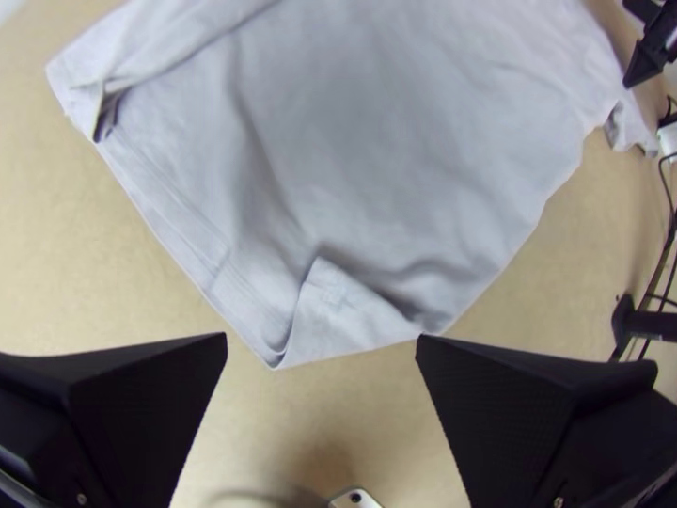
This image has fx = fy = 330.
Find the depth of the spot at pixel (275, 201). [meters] 0.192
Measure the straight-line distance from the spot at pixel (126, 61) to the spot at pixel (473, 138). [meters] 0.273
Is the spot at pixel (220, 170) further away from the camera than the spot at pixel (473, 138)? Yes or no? no
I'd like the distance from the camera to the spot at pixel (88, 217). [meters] 0.172
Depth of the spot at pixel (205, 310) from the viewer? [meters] 0.182
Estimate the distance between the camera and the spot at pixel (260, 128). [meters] 0.193
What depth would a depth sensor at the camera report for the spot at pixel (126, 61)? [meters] 0.179
